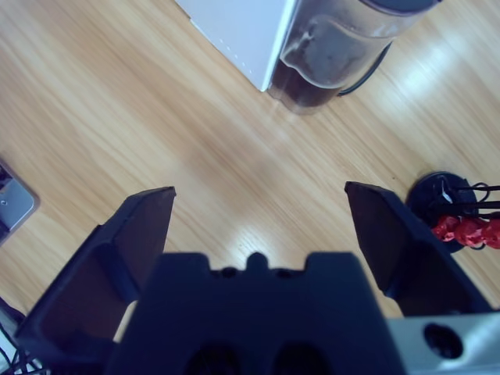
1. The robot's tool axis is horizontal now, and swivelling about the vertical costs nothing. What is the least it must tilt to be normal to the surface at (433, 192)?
79°
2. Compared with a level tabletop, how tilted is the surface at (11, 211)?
1°
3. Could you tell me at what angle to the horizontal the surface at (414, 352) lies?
50°
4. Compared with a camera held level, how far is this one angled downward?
83°
